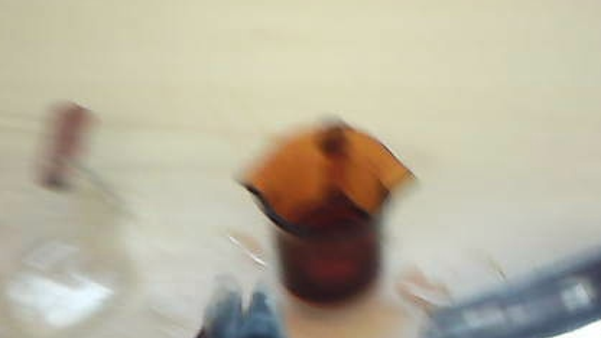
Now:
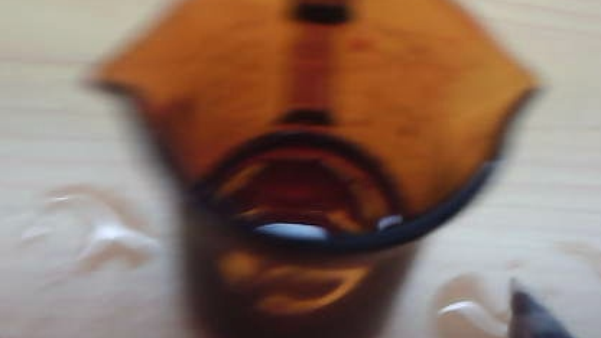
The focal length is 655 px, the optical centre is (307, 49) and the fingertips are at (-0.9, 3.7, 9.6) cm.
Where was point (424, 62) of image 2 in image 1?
[369, 166]
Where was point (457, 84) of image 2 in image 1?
[380, 172]
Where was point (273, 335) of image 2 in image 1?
[319, 289]
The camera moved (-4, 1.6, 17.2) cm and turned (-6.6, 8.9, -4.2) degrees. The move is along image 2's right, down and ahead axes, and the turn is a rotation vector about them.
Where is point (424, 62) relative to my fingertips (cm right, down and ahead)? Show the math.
In image 1: (369, 166)
Lens distortion: small
With the camera's turn undone = (369, 166) rotated by (6.6, -8.9, 4.2) degrees = (261, 90)
Shift in x = 261 - 424 = -163 px
Pixels from centre = 261 - 307 = -46 px
Depth = (focal length * move right - pixels from centre * move ahead) / shift = (655 * (-4) - (-46) * 17.2) / (-163) = (-2620 - (-791.2)) / (-163) = -1828.8 / (-163) = 11.2 cm
Right of the camera = (x - centre x) * depth / focal length = (424 - 307) * 11.2 / 655 = 2.0 cm
Down from the camera = (y - centre y) * depth / focal length = (62 - 49) * 11.2 / 655 = 0.2 cm
Offset = (right, down, depth) - fingertips = (2.0, 0.2, 11.2) - (-0.9, 3.7, 9.6) = (2.9, -3.5, 1.6) cm
Would the fingertips close on that exact spot? no
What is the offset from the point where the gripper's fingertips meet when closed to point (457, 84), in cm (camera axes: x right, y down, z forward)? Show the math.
In image 1: (380, 172)
Lens distortion: small
With the camera's turn undone = (380, 172) rotated by (6.6, -8.9, 4.2) degrees = (271, 96)
Shift in x = 271 - 457 = -186 px
Pixels from centre = 271 - 307 = -36 px
Depth = (focal length * move right - pixels from centre * move ahead) / shift = (655 * (-4) - (-36) * 17.2) / (-186) = (-2620 - (-619.2)) / (-186) = -2000.8 / (-186) = 10.8 cm
Right of the camera = (x - centre x) * depth / focal length = (457 - 307) * 10.8 / 655 = 2.5 cm
Down from the camera = (y - centre y) * depth / focal length = (84 - 49) * 10.8 / 655 = 0.6 cm
Offset = (right, down, depth) - fingertips = (2.5, 0.6, 10.8) - (-0.9, 3.7, 9.6) = (3.4, -3.1, 1.2) cm
Would the fingertips close on that exact spot? no
